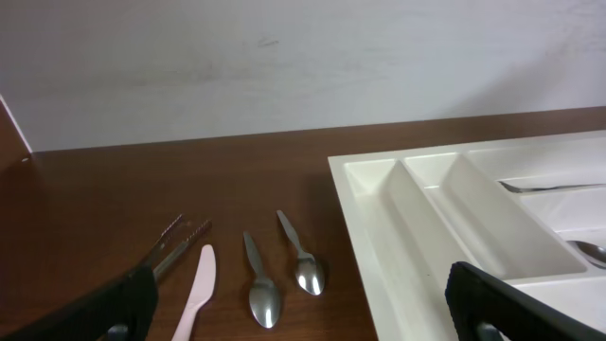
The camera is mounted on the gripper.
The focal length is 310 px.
Q: The tray located at <434, 216> would end up on which side, right or left, if the picture were turned through 180°?
A: left
Q: Which half of the picture (right or left) would you mask so that the part of the tray located at <434, 216> disappears?
A: right
